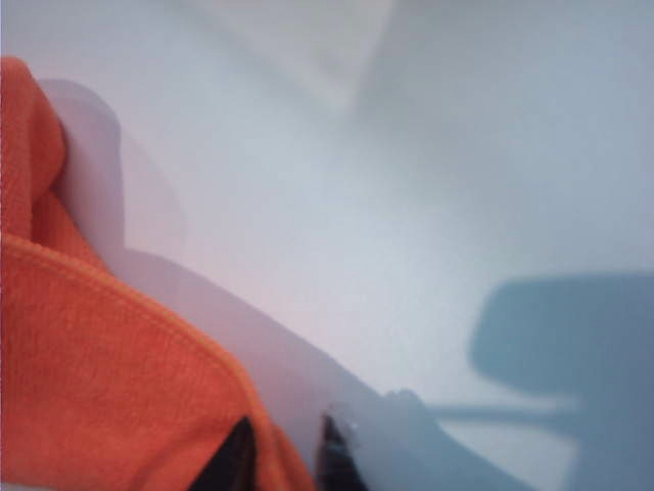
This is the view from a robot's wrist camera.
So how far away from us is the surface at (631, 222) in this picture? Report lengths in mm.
About 111mm.

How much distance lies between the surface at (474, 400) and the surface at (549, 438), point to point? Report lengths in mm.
About 18mm.

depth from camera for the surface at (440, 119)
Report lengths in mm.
About 131mm.

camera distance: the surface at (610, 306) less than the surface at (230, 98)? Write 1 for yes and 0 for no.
1

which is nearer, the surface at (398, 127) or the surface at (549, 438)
The surface at (549, 438).

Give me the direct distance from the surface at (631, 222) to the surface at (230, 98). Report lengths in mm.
About 124mm.

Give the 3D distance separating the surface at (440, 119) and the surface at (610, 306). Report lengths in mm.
About 64mm.

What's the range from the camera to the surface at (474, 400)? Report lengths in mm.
About 116mm.

